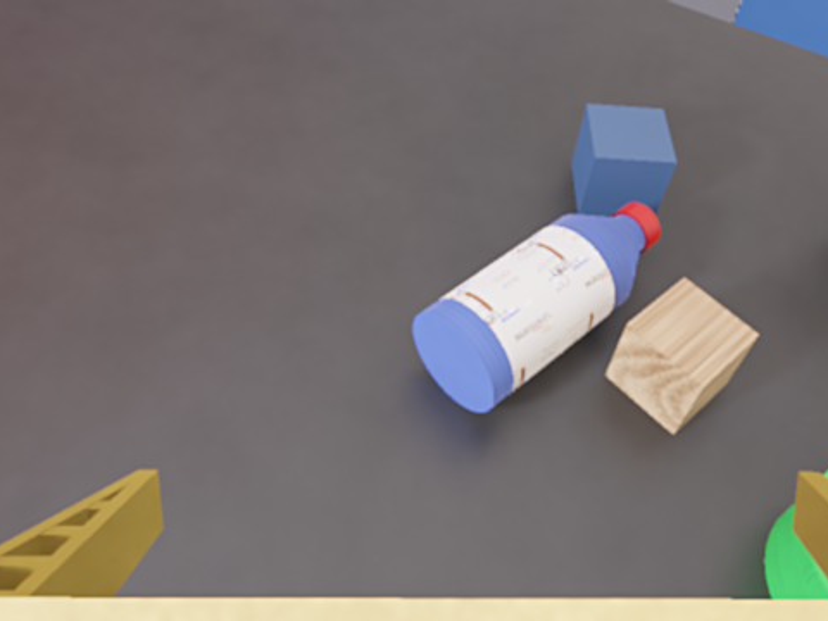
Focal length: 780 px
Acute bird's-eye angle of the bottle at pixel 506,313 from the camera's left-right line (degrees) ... 41
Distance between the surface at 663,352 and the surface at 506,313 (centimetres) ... 8.6
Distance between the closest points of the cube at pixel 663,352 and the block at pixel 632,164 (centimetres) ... 9.4
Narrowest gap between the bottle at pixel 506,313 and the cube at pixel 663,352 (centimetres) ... 1.9
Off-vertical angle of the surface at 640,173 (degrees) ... 0
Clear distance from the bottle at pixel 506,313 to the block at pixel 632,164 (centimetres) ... 2.4
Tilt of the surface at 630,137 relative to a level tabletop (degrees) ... 0
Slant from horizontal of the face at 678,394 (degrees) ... 90
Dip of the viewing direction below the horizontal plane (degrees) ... 53
